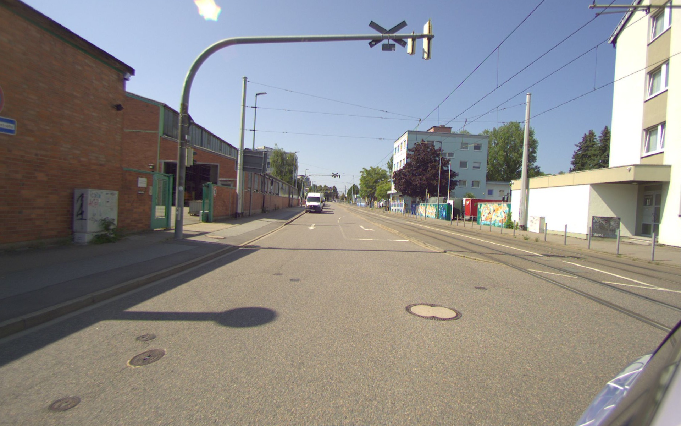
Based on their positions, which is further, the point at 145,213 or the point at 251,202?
the point at 251,202

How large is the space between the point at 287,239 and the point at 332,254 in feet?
14.1

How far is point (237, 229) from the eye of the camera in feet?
53.6

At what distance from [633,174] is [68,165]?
70.2 ft

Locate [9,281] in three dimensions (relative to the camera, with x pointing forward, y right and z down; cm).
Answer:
(534, -495, 106)

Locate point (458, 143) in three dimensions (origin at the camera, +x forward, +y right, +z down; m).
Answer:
(63.85, 22.30, -11.44)

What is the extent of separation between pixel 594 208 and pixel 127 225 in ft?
70.2

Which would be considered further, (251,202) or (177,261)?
(251,202)

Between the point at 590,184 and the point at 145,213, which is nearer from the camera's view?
the point at 145,213

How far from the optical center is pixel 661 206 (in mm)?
16654

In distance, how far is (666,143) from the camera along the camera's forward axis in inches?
645

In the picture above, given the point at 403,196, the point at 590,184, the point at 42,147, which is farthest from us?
the point at 403,196

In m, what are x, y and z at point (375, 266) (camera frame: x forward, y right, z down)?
(8.49, 0.96, 1.32)

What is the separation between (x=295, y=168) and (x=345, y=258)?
6844cm

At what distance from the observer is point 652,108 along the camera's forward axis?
17.3 meters

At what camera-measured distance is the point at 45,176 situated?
27.3ft

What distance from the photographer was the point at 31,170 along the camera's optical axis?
313 inches

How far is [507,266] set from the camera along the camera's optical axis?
884 centimetres

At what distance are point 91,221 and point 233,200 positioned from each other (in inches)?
571

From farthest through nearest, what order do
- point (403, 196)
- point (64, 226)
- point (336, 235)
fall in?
1. point (403, 196)
2. point (336, 235)
3. point (64, 226)

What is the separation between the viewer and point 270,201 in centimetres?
3949

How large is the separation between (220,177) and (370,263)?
787 inches

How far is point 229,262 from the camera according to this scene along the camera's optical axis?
27.9 feet
